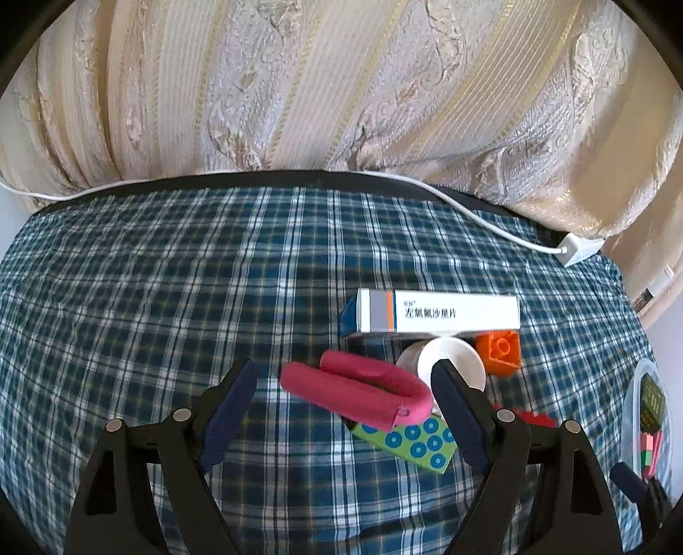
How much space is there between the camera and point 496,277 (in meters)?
0.24

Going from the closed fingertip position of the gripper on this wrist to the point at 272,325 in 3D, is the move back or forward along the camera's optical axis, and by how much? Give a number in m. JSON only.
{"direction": "forward", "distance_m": 0.044}

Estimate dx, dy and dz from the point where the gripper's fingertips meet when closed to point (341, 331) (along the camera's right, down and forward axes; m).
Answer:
(-0.001, -0.007, 0.043)

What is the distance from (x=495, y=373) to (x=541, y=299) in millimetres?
136

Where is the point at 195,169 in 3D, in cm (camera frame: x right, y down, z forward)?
(-19.3, -15.7, 28.1)

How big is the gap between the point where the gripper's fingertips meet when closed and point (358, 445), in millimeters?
57

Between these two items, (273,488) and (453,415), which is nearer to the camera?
(453,415)

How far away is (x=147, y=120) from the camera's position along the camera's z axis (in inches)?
7.88

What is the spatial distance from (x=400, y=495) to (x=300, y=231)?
222 millimetres

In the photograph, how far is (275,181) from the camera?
0.935ft

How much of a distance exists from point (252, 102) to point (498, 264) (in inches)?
12.73

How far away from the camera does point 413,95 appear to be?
21.8cm

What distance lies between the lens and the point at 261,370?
0.15 meters

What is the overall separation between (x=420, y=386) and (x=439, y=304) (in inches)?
1.69

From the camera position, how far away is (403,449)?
4.79 inches

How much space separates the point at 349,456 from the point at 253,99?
32.9 cm

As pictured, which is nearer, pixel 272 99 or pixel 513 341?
pixel 513 341

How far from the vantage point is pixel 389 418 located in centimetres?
10.6

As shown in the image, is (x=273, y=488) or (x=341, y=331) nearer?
(x=273, y=488)

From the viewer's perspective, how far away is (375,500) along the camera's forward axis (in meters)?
0.11

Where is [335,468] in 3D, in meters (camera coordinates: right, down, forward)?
(-0.004, 0.101, 0.123)

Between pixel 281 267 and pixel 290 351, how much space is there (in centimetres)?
7.3

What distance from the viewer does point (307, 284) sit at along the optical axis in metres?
0.20

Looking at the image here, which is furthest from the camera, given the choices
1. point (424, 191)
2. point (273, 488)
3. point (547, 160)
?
point (424, 191)

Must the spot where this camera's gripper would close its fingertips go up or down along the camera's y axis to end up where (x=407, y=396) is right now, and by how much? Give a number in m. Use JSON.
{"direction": "down", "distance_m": 0.018}

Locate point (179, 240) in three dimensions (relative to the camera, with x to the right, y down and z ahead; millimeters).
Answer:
(-154, -45, 210)

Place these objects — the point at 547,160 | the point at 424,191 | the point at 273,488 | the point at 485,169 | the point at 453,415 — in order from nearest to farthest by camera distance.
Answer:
the point at 453,415 → the point at 273,488 → the point at 547,160 → the point at 485,169 → the point at 424,191
